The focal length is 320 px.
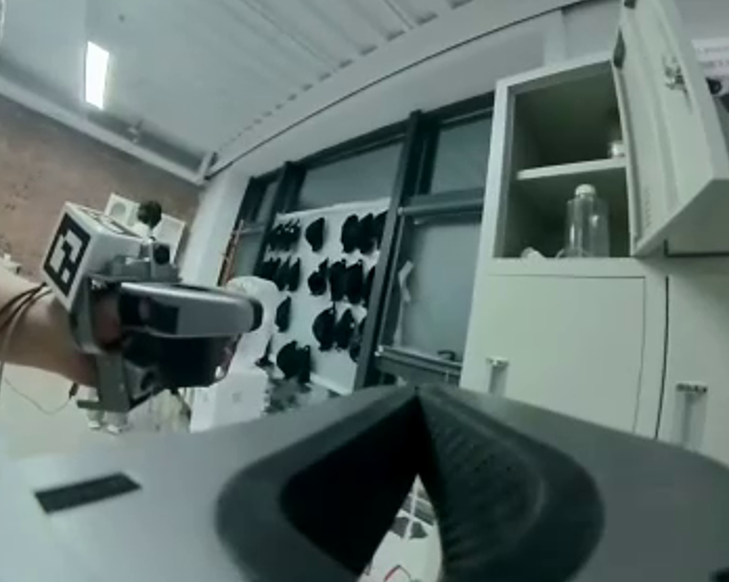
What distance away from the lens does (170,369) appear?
26.6cm

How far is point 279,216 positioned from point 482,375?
2846mm

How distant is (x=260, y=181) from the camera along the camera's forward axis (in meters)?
3.745

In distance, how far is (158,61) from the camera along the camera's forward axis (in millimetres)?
2175

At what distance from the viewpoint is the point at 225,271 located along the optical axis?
3.714m

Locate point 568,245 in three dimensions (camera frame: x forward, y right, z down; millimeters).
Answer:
(511, 380, -74)

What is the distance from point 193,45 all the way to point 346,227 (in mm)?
1927

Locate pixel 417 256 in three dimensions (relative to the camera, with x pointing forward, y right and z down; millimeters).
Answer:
(1701, 290, -185)

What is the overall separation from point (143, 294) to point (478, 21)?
1.769 m

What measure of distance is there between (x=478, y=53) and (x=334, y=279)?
1.584 meters

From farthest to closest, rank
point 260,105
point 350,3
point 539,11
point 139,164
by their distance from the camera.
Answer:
point 139,164 > point 260,105 > point 350,3 > point 539,11

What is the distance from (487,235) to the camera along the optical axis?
56.3 cm

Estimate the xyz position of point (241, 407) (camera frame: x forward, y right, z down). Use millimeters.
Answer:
(1689, -660, 632)

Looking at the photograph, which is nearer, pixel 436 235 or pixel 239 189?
pixel 436 235

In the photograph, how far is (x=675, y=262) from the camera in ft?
1.043

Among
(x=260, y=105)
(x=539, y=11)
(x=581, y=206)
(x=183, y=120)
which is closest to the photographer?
(x=581, y=206)

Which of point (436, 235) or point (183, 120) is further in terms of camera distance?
point (183, 120)

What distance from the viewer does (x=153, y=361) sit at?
256mm

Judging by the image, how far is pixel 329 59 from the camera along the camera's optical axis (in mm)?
1869

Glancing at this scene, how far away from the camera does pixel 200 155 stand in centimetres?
414.7

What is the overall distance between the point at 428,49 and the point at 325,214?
4.708 ft

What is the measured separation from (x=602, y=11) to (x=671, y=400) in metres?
1.512
